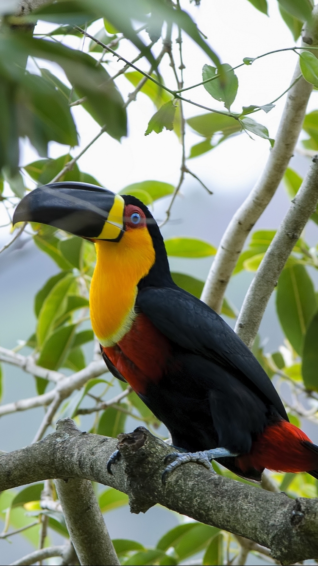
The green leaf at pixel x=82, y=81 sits 61.8 cm from the camera.
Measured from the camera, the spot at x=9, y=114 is 63.3 cm away.
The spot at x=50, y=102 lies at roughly 64.8 cm from the camera.
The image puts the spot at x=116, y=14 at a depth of 59.9 cm.
